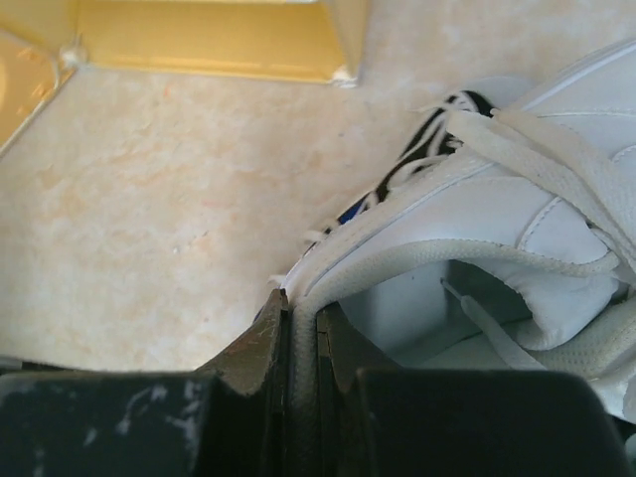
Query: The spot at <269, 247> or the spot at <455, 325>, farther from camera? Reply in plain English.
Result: The spot at <269, 247>, by depth.
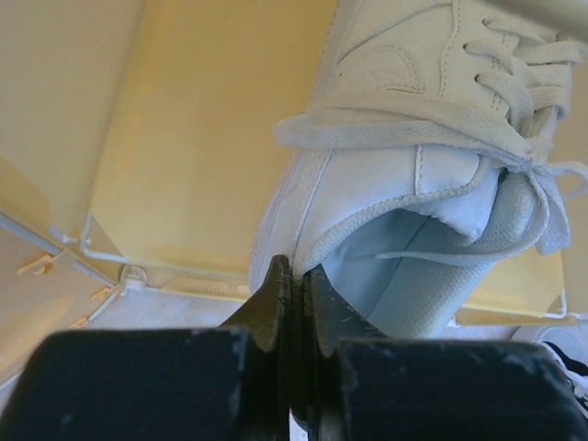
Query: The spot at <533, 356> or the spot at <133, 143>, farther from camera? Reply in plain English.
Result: The spot at <133, 143>, by depth.
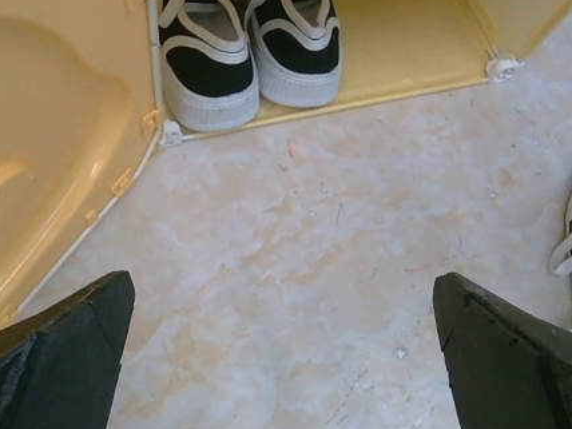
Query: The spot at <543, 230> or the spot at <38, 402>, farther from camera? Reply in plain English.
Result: The spot at <543, 230>, by depth.
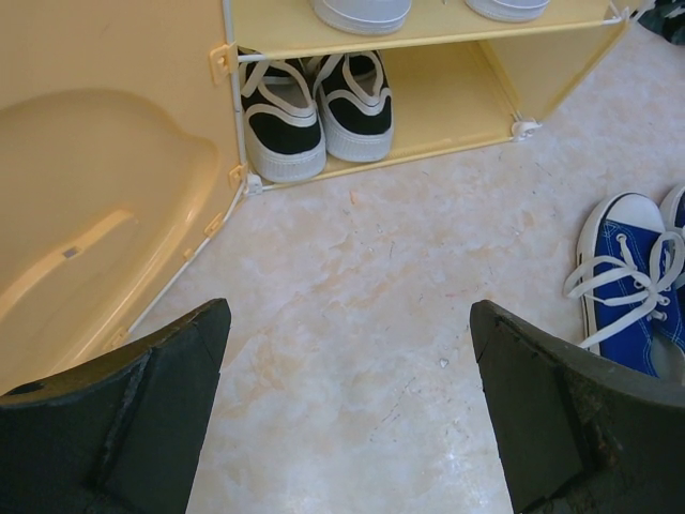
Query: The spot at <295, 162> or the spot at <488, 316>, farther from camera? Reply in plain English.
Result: The spot at <295, 162>, by depth.
